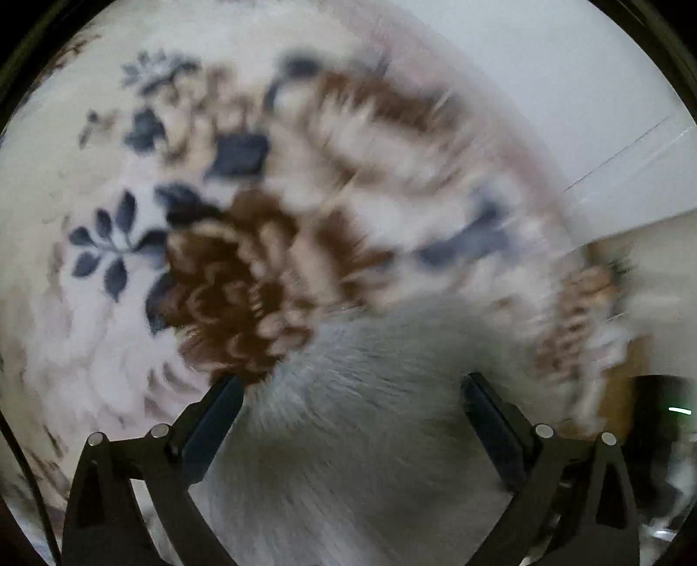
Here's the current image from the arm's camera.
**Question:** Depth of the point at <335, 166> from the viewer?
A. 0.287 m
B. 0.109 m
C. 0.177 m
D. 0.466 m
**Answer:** C

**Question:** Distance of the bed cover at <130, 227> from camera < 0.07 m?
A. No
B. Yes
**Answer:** A

